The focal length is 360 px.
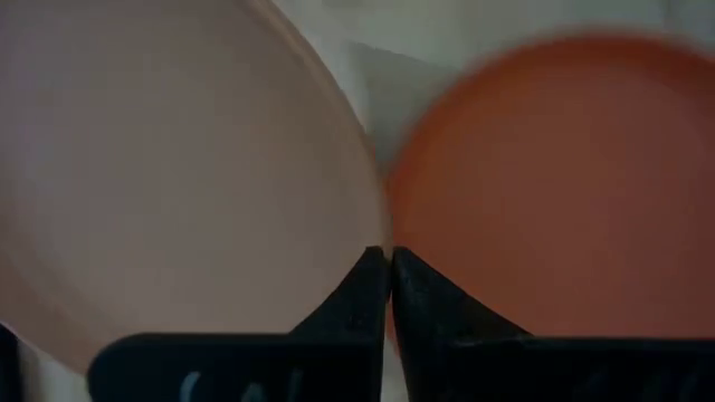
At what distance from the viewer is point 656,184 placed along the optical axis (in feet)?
0.590

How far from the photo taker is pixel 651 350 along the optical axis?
0.035 m

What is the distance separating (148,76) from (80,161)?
4.4cm

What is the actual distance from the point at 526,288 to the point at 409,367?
12.9cm

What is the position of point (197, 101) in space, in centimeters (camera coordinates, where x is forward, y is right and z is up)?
(11.6, -5.2, 3.3)

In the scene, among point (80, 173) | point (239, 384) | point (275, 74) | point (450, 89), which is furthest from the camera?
point (450, 89)

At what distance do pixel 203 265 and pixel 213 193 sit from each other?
0.095 ft

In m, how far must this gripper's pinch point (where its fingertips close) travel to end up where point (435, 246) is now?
0.075

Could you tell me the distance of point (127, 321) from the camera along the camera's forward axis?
150 millimetres

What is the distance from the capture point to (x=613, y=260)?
0.605ft

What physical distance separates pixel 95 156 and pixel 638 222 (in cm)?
24.4

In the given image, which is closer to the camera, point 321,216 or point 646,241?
point 321,216

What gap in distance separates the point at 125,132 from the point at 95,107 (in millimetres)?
12

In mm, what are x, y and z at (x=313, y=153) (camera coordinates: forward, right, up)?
(115, -15, 16)

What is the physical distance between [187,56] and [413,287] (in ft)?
0.315

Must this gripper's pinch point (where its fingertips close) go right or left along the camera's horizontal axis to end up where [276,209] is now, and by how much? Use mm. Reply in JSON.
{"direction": "left", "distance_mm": 38}

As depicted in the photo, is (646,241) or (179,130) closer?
(179,130)

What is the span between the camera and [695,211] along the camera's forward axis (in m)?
0.177

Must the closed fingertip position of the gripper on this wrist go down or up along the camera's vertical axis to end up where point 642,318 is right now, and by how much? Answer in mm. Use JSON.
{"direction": "down", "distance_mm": 39}

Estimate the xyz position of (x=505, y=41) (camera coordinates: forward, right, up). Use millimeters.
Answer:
(259, 105, 117)

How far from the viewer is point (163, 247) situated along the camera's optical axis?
13.6 centimetres

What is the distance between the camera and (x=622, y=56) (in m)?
0.165

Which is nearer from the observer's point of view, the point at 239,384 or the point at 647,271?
the point at 239,384

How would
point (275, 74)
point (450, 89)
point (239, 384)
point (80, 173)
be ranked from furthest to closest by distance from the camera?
point (450, 89) > point (80, 173) > point (275, 74) > point (239, 384)

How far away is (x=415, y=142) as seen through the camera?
6.63 inches

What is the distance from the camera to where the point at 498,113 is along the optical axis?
17.5 centimetres

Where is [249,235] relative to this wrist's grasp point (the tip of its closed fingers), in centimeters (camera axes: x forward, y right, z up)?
(1.8, -4.9, 0.8)
